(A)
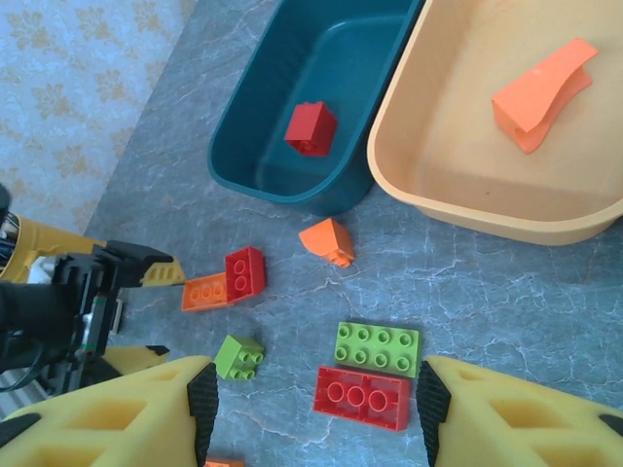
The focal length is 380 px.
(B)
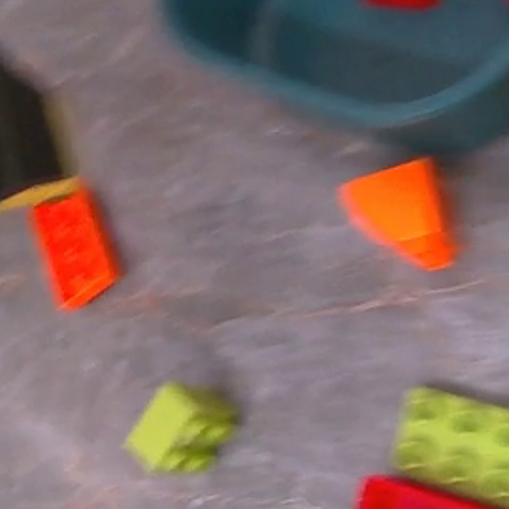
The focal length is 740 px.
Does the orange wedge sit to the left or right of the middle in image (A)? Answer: right
